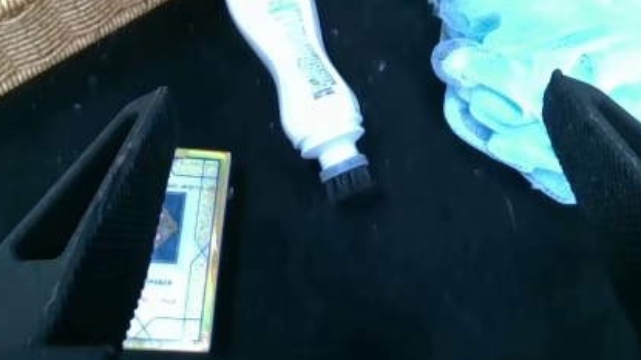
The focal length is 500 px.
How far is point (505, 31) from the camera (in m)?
0.237
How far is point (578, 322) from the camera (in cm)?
27.2
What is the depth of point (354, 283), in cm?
26.4
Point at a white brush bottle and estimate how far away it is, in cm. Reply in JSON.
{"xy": [295, 62], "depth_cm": 26.6}
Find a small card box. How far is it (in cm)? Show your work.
Location: (178, 247)
Edges: (168, 351), (193, 151)
Size in the image = sqrt((193 - 168)^2 + (351 - 151)^2) = 202 px
True size ≈ 9.5 cm
Distance from the camera = focal length * true size / size in the image = 500 * 9.5 / 202 = 23.5 cm
